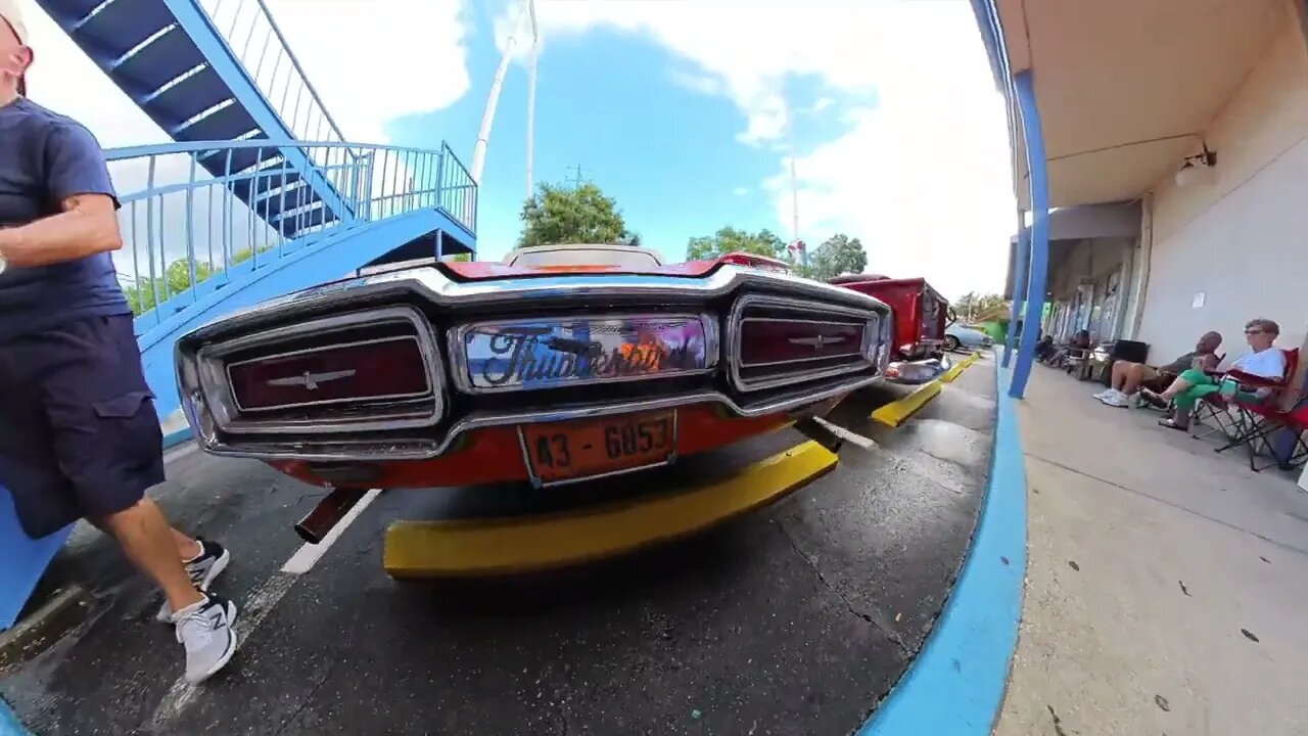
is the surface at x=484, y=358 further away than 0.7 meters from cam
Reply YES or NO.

YES

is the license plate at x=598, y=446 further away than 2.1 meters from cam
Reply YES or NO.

NO

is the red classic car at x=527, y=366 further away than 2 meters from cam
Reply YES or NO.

NO

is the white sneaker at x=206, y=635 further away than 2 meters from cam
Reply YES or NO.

NO

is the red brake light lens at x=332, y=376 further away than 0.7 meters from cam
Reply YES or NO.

YES

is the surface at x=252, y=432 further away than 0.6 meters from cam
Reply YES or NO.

YES

